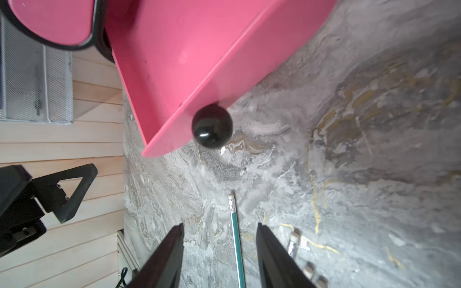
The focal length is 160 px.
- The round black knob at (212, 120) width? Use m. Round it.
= 0.03
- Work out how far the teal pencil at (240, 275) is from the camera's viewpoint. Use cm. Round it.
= 19
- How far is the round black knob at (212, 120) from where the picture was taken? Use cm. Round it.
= 11
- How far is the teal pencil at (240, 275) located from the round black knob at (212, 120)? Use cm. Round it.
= 18
